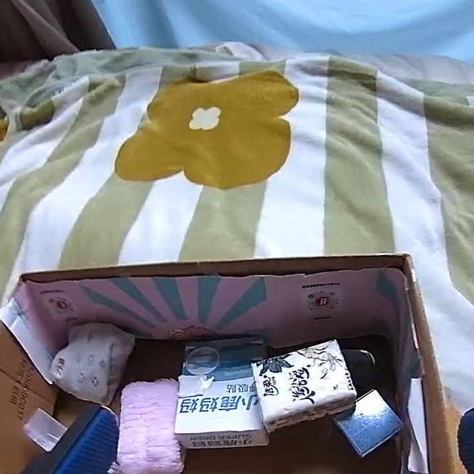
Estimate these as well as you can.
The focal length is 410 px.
> To slip past the white patterned pouch without contact, should the gripper travel along the right or left part of the frame?
1: right 2: left
1
> In image pixels, stepping by dx = x of the pink towel roll minus x of the black-and-white tissue pack moves you which way, left or right?
1: right 2: left
2
> Panning a tight window horizontally from the white patterned pouch toward the black-and-white tissue pack: is that a pan to the left or right?
1: right 2: left
1
